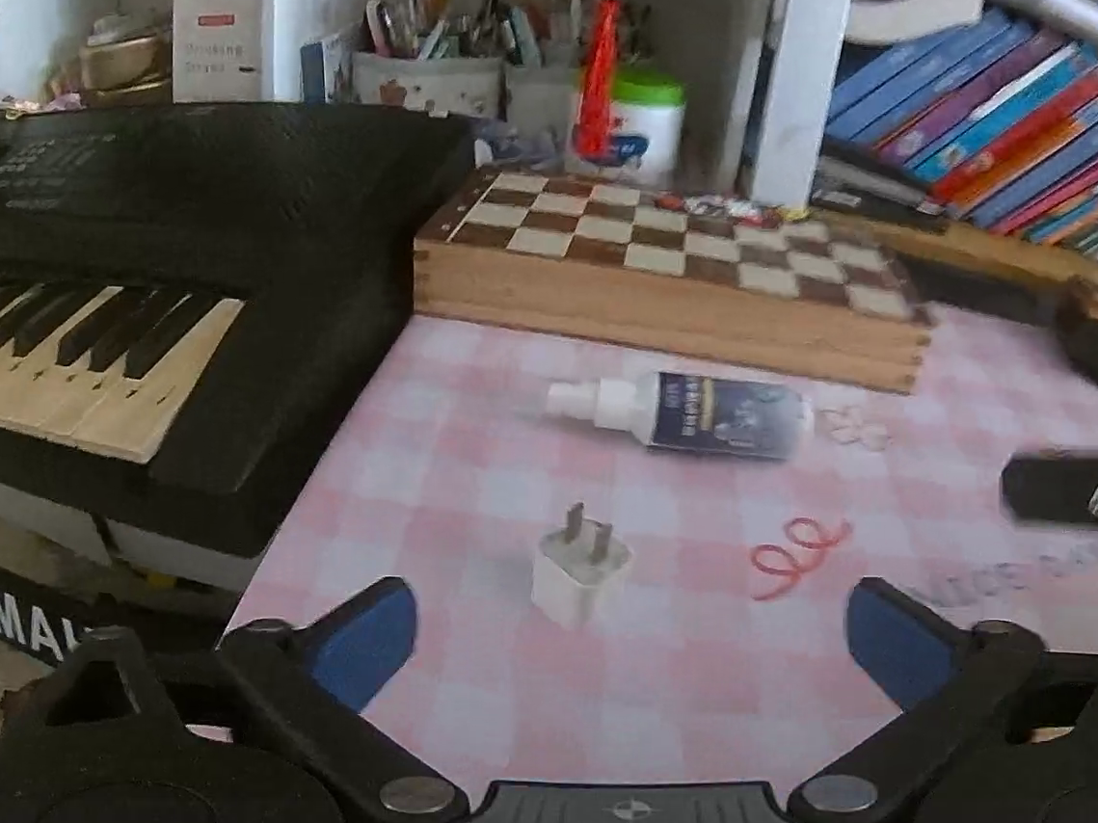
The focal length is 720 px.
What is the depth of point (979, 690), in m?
0.075
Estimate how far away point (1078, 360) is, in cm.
45.1
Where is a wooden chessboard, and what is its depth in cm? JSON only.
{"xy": [581, 258], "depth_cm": 36.6}
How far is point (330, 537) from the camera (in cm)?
25.4
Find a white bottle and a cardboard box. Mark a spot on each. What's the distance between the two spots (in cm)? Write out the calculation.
White bottle: at (666, 411), depth ~ 30.5 cm
Cardboard box: at (217, 19), depth ~ 49.9 cm
Gap across the image ~ 52.2 cm
Depth gap = 49.9 - 30.5 = 19.4 cm
Straight-line distance = sqrt(gap across the image**2 + depth gap**2) = sqrt(52.2**2 + 19.4**2) = 55.7 cm
